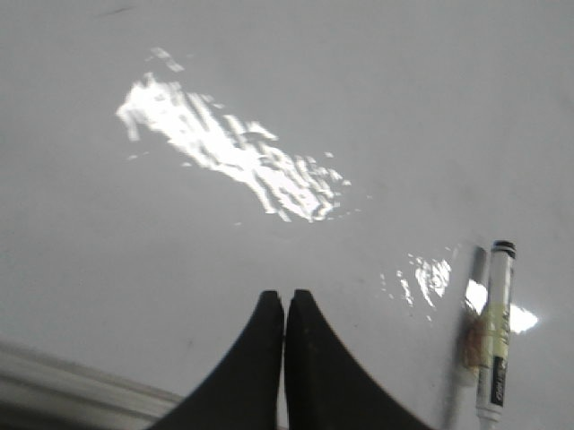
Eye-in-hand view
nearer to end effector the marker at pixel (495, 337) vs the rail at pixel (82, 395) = rail
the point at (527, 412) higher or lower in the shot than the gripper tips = lower
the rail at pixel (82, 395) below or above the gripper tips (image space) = below
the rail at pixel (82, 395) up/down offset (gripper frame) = 5.7 cm down
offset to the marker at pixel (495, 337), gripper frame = 13.3 cm right, 10.9 cm down, 13.3 cm forward
